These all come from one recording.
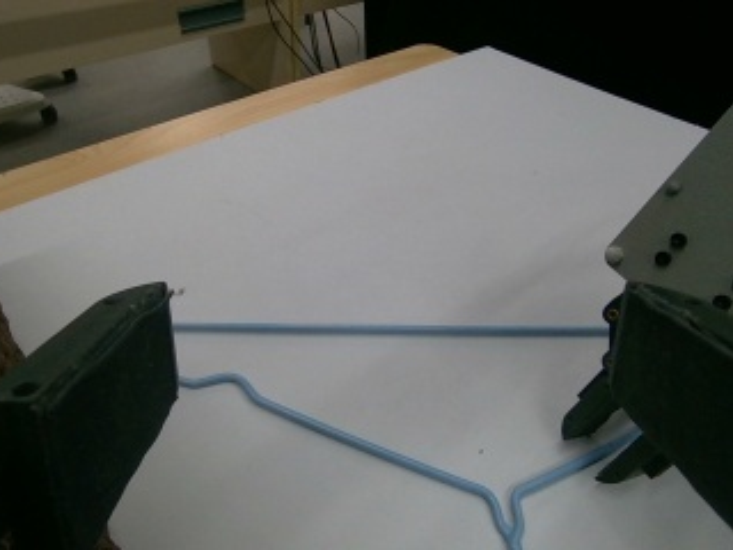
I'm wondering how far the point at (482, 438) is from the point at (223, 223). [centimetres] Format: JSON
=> {"result_cm": 23.4}
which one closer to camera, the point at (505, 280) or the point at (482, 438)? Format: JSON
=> {"result": "point at (482, 438)"}
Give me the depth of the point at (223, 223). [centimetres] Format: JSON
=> {"result_cm": 36.7}
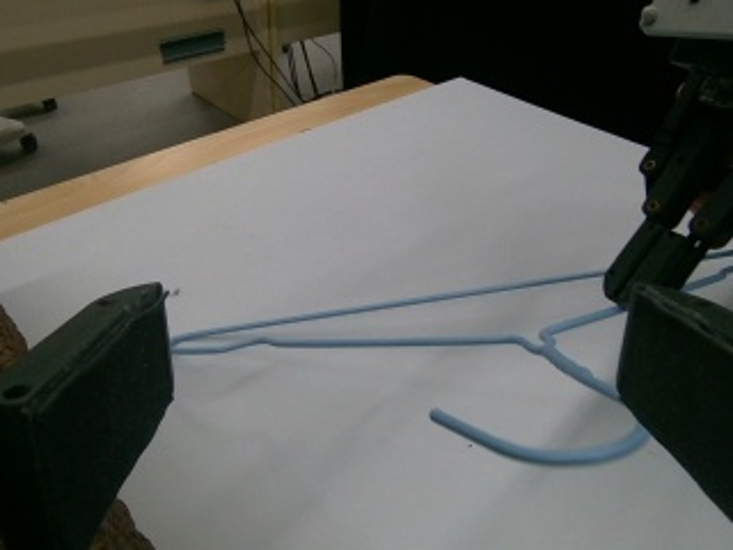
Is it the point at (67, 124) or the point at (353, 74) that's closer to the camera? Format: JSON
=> {"result": "point at (353, 74)"}
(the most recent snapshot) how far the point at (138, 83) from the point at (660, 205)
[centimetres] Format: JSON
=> {"result_cm": 229.2}
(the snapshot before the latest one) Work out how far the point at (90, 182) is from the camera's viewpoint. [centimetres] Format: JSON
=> {"result_cm": 39.3}
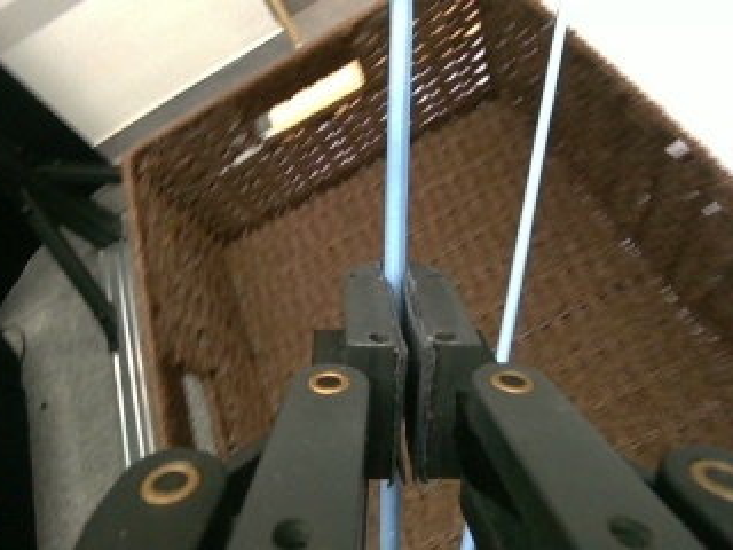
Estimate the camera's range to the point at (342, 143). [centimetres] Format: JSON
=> {"result_cm": 37.6}
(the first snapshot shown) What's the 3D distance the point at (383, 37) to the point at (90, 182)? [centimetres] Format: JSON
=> {"result_cm": 119.8}
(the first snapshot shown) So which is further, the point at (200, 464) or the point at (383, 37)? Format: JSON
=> {"result": "point at (383, 37)"}
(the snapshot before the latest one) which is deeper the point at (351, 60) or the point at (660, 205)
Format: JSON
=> {"result": "point at (351, 60)"}
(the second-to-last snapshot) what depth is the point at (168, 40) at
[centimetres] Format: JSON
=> {"result_cm": 139.6}
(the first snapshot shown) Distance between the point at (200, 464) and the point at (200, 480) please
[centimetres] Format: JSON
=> {"result_cm": 0.8}
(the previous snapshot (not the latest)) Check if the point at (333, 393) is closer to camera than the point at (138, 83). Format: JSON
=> {"result": true}
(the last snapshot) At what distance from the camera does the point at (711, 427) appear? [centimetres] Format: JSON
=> {"result_cm": 26.3}
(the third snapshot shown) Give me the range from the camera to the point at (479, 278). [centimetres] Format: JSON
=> {"result_cm": 33.7}
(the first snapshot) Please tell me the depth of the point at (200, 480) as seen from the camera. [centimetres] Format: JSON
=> {"result_cm": 23.1}
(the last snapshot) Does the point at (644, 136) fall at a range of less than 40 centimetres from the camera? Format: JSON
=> {"result": true}
